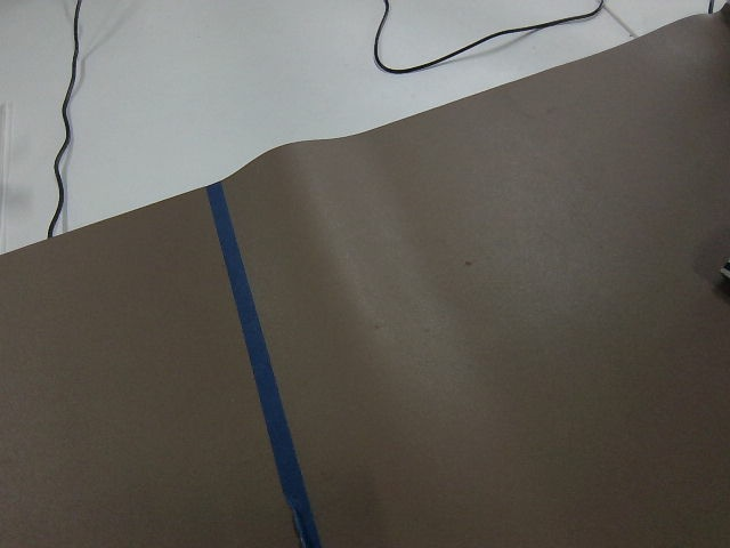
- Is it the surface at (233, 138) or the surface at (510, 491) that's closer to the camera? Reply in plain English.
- Of the surface at (233, 138) and the surface at (510, 491), the camera is closer to the surface at (510, 491).
